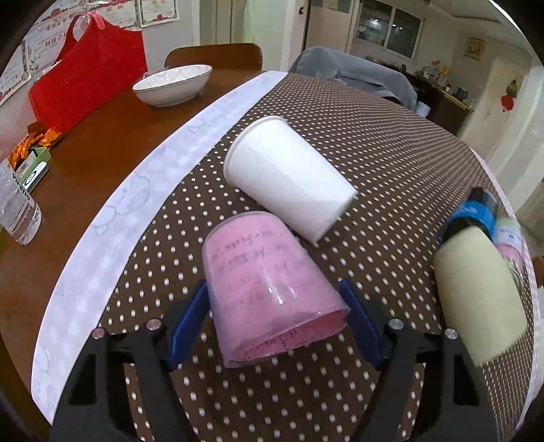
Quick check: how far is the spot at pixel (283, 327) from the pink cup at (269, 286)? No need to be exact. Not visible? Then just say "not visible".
0.02 m.
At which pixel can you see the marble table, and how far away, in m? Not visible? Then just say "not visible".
not visible
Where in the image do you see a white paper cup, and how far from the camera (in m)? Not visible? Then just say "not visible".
(289, 180), 0.13 m
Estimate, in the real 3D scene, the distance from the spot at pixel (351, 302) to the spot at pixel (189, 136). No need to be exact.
0.26 m.
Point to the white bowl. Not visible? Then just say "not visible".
(173, 85)
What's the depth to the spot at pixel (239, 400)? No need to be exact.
0.10 m.
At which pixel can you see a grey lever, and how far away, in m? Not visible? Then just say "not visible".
not visible
